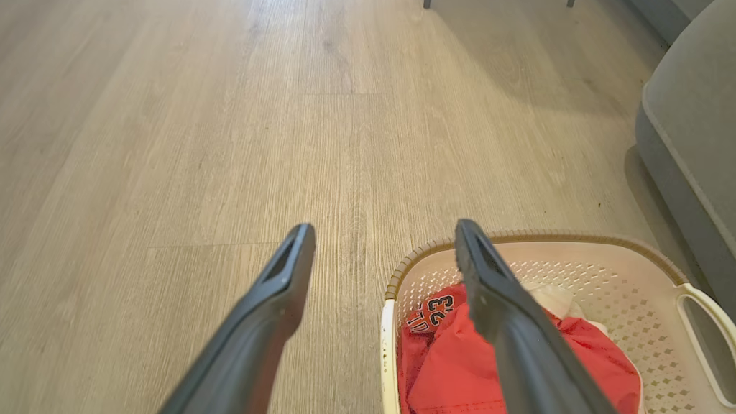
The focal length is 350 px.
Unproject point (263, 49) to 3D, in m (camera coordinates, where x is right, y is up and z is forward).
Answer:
(-0.228, 0.343, 0.758)

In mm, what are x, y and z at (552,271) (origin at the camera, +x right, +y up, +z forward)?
(211, -74, 389)

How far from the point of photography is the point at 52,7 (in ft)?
2.82

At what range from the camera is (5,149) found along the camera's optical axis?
2.032ft

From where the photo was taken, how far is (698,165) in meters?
0.41

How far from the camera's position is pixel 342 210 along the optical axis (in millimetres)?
545

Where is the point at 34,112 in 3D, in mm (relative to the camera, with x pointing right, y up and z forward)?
(-627, 177, 667)

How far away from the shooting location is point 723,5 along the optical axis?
0.37m

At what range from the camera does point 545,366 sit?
60 millimetres

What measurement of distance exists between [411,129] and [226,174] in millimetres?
325

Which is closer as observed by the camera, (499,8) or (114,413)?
(114,413)

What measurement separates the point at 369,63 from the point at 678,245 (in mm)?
646

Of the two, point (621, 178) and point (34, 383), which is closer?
point (34, 383)

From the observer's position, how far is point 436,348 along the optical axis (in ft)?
1.19

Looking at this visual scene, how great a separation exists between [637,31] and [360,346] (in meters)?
1.00

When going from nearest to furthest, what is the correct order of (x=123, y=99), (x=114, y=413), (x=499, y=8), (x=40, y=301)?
(x=114, y=413) → (x=40, y=301) → (x=123, y=99) → (x=499, y=8)

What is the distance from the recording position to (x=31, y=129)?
645 millimetres

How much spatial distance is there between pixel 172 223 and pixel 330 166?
24.9cm

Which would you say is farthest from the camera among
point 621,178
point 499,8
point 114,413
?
point 499,8

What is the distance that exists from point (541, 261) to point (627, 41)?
0.76 m

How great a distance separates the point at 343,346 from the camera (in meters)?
0.44

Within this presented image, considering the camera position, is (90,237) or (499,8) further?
(499,8)

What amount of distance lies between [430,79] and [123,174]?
57.9cm
